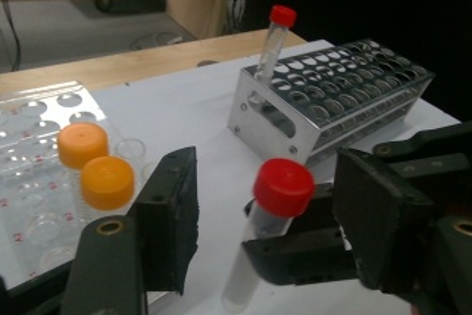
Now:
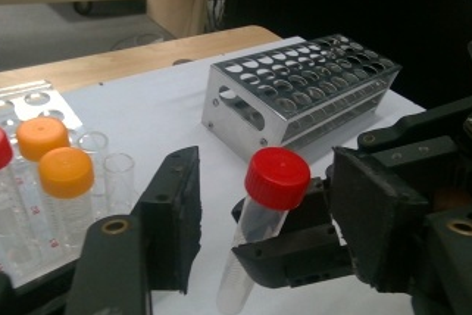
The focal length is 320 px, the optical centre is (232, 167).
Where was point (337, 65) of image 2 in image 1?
[369, 72]
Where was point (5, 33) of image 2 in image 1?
[28, 28]
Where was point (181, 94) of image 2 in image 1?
[206, 97]
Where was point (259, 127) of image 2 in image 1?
[289, 134]
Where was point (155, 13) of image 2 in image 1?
[174, 12]
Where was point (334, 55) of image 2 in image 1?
[364, 61]
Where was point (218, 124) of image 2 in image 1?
[245, 129]
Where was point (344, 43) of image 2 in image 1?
[375, 49]
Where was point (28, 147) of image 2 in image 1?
[69, 154]
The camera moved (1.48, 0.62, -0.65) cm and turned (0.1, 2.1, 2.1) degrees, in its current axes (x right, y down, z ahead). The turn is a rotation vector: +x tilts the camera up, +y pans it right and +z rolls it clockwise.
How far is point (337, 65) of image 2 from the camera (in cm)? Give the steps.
Same point in image 1: (369, 72)
Lens distortion: small
Without the rotation = (369, 72) rotated by (-0.1, -2.1, -2.1) degrees = (352, 69)
Disparity in x = 352 - 337 = 15 px
Pixels from centre = 352 - 232 = 120 px
Depth = (focal length * move right - pixels from centre * move ahead) / disparity = (320 * 1.48 - 120 * (-0.65)) / 15 = (473.6 - (-78)) / 15 = 551.6 / 15 = 36.8 cm
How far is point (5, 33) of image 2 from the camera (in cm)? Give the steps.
Same point in image 1: (28, 28)
Lens distortion: small
Without the rotation = (28, 28) rotated by (-0.1, -2.1, -2.1) degrees = (6, 33)
Disparity in x = 6 - 5 = 1 px, too small to triangulate
Estimated depth ~ 170.4 cm
